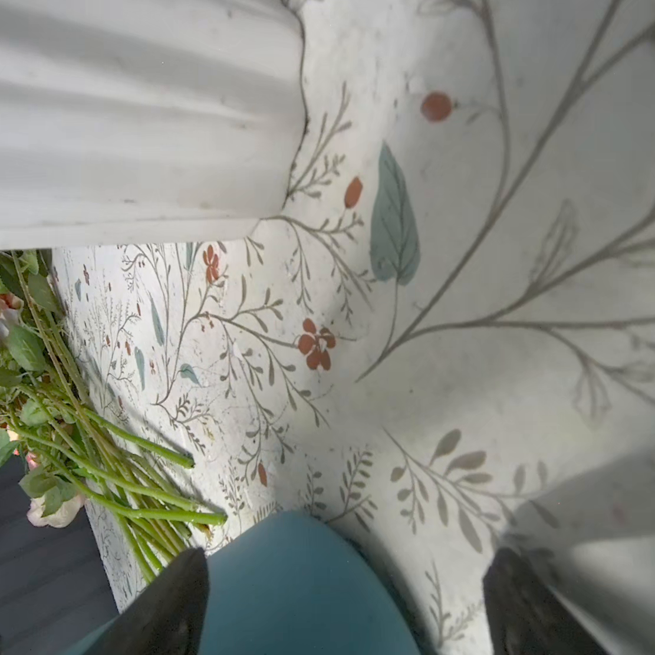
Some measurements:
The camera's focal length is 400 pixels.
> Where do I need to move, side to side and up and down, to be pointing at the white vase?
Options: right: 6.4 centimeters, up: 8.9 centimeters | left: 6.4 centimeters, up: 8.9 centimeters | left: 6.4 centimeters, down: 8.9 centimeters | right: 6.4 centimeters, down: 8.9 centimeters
left: 6.4 centimeters, up: 8.9 centimeters
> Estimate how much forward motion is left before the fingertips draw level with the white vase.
2.4 centimeters
